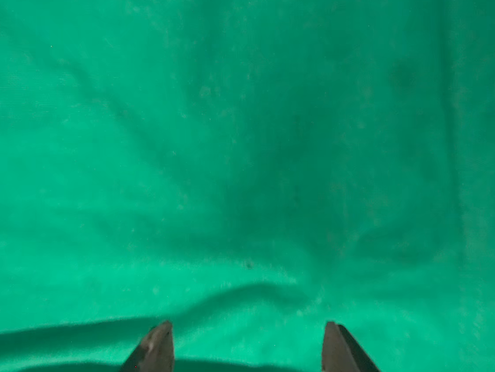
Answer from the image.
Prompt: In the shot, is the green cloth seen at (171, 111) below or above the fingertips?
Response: Above

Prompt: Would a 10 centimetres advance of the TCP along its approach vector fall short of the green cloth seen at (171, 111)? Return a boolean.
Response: False

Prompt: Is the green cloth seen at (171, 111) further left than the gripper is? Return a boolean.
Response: True

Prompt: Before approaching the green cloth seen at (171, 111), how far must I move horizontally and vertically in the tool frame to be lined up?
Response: Left: 3.2 centimetres; up: 5.5 centimetres

